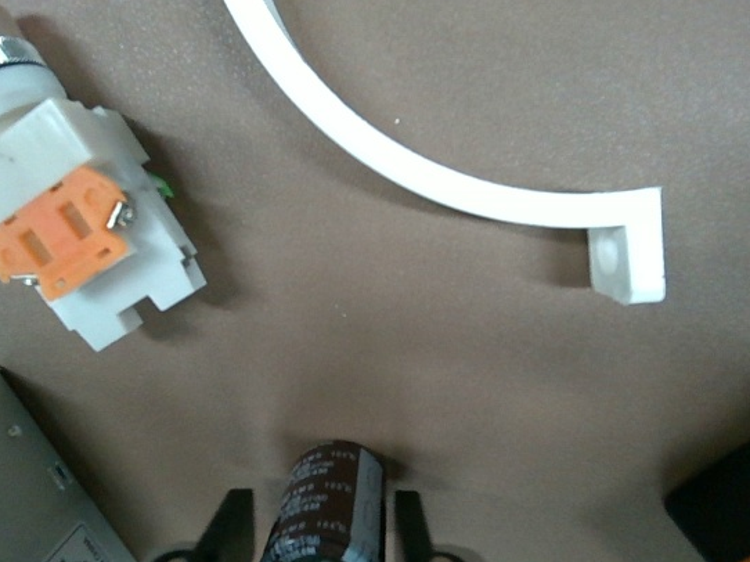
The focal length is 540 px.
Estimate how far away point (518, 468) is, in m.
0.16
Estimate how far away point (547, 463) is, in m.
0.16
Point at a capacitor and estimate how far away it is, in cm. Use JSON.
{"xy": [324, 532], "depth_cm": 12.0}
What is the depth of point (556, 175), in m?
0.13
